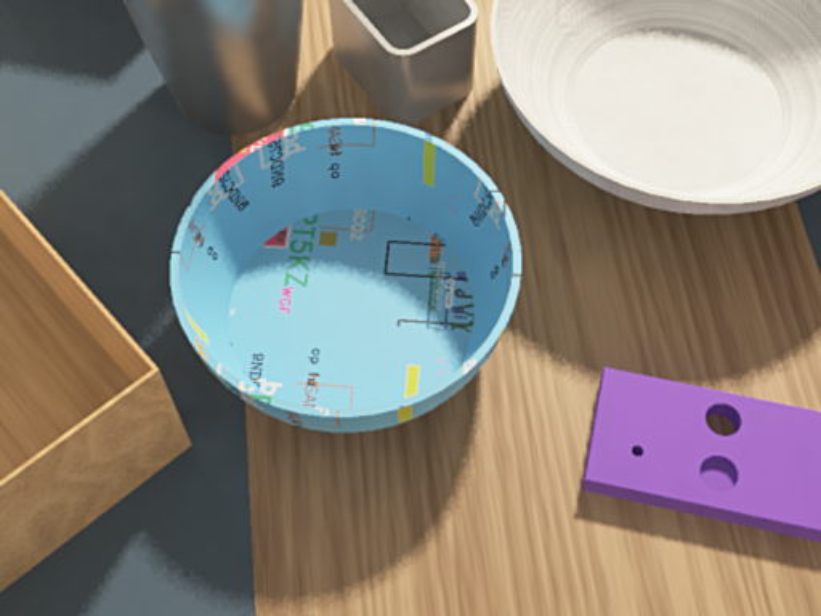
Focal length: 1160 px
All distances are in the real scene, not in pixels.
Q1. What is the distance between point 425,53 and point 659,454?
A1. 0.216 m

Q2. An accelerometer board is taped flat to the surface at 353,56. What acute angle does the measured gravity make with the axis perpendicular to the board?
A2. 90°

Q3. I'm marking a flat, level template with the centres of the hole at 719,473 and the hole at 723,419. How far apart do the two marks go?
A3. 0.025 m

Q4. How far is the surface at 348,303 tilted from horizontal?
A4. 0°

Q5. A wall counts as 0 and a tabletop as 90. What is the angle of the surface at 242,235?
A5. 25°

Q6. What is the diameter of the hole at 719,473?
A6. 0.016 m

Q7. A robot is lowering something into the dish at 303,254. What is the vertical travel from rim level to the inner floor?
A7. 0.046 m

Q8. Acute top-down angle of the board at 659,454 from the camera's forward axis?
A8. 76°

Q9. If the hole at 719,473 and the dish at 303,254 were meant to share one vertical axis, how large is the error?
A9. 0.176 m

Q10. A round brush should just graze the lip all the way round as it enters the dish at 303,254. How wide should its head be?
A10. 0.141 m

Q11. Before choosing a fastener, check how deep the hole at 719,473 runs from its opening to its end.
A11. 0.004 m

